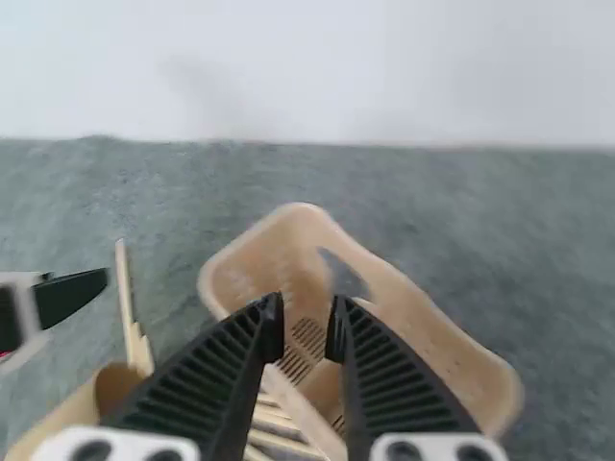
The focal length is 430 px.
### Please report the distance between the lens and the spot at <93, 311>.
405 millimeters

### The spot at <596, 358> is how far from the camera?
336 millimeters

### Find the distance between the spot at <62, 194> and the camera.
484 millimeters

### Is the spot at <546, 348> more remote from the camera than the spot at <270, 111>? Return a boolean.
false

### What's nearer the camera in this picture, the spot at <447, 71> or the spot at <150, 216>?
the spot at <447, 71>

### Distance of the spot at <150, 216> relative to the spot at <447, 71>?
323 millimeters

